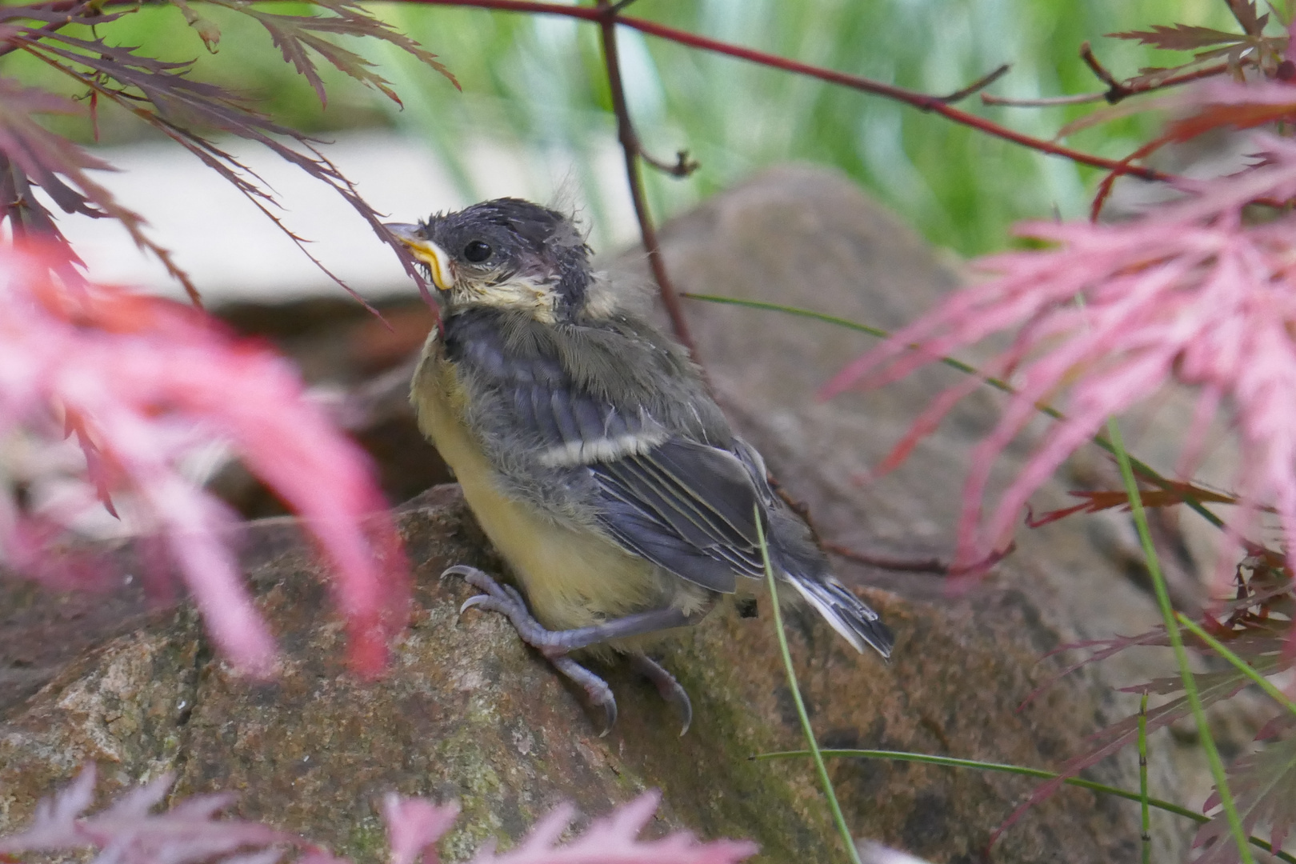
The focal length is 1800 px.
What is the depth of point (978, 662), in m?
0.345
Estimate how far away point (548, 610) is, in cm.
30.4
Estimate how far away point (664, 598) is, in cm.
30.9
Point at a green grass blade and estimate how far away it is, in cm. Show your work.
Location: (961, 367)
Edge pixels: (685, 293), (1221, 522)
Size in pixels = √((1221 − 685)² + (522 − 293)²) = 583 px
True size ≈ 9.0 cm
Depth = focal length × true size ÷ size in pixels = 1800 × 9.0 ÷ 583 = 27.8 cm
